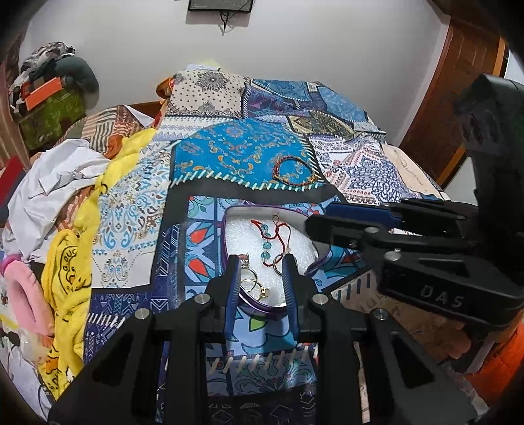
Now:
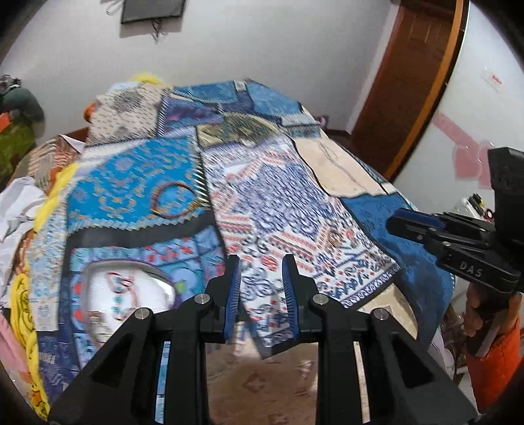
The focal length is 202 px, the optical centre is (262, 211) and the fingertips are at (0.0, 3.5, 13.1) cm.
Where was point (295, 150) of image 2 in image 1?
[382, 151]
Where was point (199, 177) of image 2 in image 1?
[312, 156]
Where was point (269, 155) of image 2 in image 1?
[366, 150]
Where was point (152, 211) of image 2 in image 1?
[274, 176]
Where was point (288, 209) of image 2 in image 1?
[395, 192]
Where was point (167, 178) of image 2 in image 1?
[283, 151]
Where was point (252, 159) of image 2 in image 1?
[351, 151]
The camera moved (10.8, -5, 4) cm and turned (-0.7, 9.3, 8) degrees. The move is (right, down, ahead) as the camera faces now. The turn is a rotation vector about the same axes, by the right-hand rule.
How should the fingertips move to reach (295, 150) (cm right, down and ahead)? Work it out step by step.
In image 1: (382, 151)
Lens distortion: too large to triangulate
Depth ≈ 33.2 cm
Right of the camera ≈ 5.7 cm
Down from the camera ≈ -10.4 cm
Offset = (right, down, depth) − fingertips = (5.7, -10.4, 33.2) − (0.0, 3.5, 13.1) = (5.7, -13.9, 20.1) cm
Between the fingers? no
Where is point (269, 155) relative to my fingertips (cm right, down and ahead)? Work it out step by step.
In image 1: (366, 150)
Lens distortion: too large to triangulate
Depth ≈ 30.5 cm
Right of the camera ≈ 1.1 cm
Down from the camera ≈ -8.7 cm
Offset = (right, down, depth) − fingertips = (1.1, -8.7, 30.5) − (0.0, 3.5, 13.1) = (1.1, -12.2, 17.4) cm
Between the fingers? no
